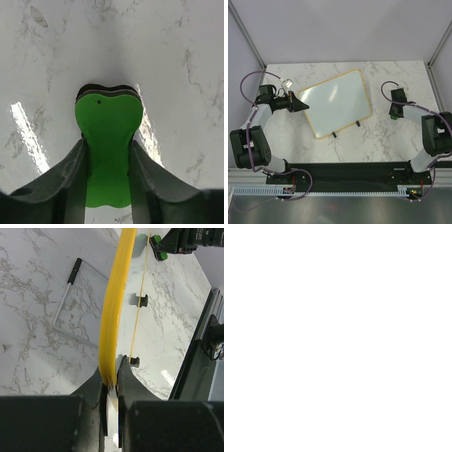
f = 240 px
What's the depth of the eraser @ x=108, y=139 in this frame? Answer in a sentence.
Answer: The photo places the eraser @ x=108, y=139 at a depth of 5.3 in.
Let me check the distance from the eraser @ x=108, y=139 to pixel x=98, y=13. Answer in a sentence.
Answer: distance from the eraser @ x=108, y=139 to pixel x=98, y=13 is roughly 2.9 in
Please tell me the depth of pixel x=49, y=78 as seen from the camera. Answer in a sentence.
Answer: From the lens, pixel x=49, y=78 is about 5.7 in away.
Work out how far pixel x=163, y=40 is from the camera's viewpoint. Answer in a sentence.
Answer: Pixel x=163, y=40 sits 5.6 in from the camera.
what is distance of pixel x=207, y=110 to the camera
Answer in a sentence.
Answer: Pixel x=207, y=110 has a depth from the camera of 6.1 in.
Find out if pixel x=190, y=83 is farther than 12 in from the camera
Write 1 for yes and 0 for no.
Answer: 0
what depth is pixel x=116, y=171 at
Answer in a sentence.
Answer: The estimated depth of pixel x=116, y=171 from the camera is 5.5 in.
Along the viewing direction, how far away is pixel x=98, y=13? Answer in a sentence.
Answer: From the lens, pixel x=98, y=13 is about 5.4 in away.
